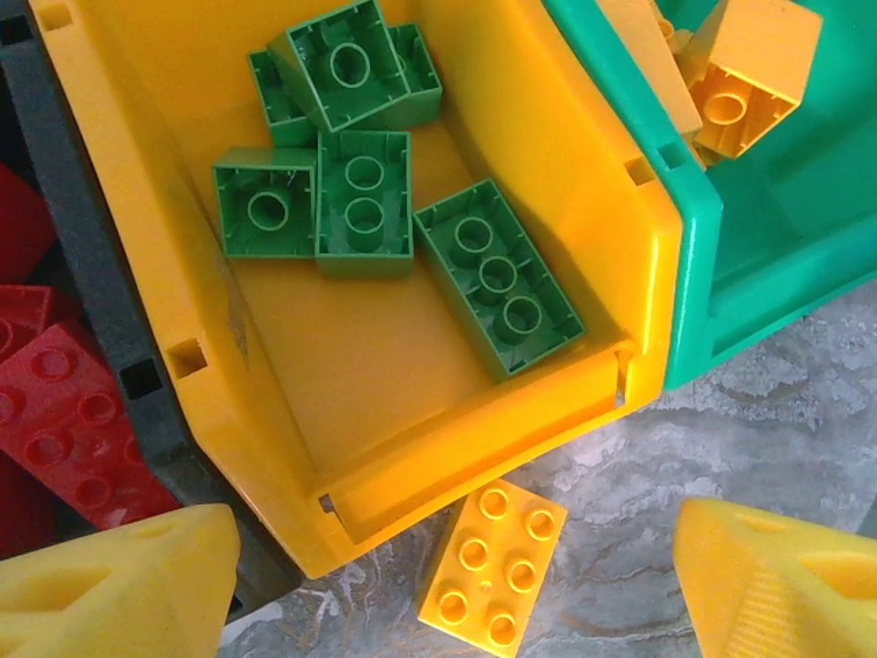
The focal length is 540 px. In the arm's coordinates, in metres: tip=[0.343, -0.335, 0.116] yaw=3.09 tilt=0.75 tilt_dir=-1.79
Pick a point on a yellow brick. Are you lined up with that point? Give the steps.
Yellow brick: pixel (492, 573)
Going straight down, the gripper lands at: (421, 517)
Gap right in the picture ~ 0.023 m
Gap up in the picture ~ -0.018 m
Picture right, in the arm's axes = (cos(yaw), sin(yaw)) = (cos(3.09), sin(3.09)) = (-0.999, 0.052)
Picture up, in the arm's axes = (-sin(yaw), cos(yaw)) = (-0.052, -0.999)
Move = gap right * picture right + gap up * picture up = 0.023 * (-0.999, 0.052) + (-0.018) * (-0.052, -0.999) = (-0.022, 0.019) m
New position = tip + move = (0.343, -0.335) + (-0.022, 0.019) = (0.321, -0.316) m
Distance to move = sqrt((-0.022)**2 + 0.019**2) = 0.029 m
Lined up (within 0.02 m)? 0.029 >= 0.02, so no
